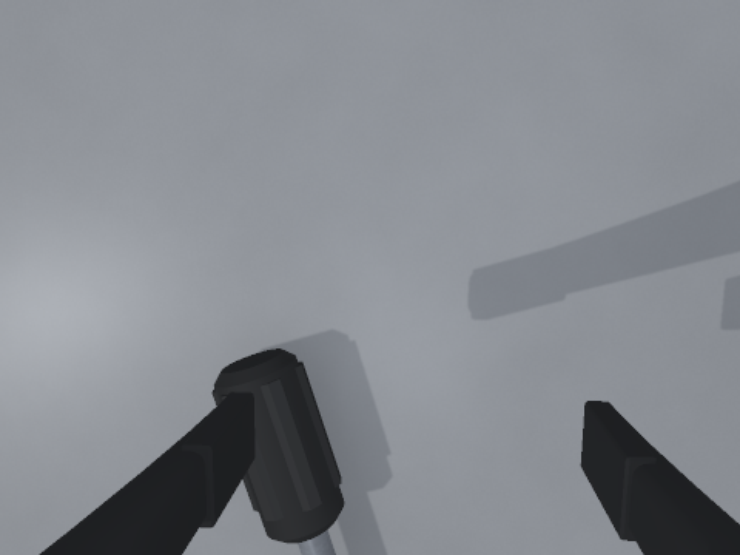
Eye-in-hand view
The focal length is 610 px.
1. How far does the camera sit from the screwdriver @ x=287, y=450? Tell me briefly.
That's 0.169 metres.
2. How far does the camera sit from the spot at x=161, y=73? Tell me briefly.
That's 0.182 metres.
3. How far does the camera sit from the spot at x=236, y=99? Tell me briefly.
That's 0.180 metres.
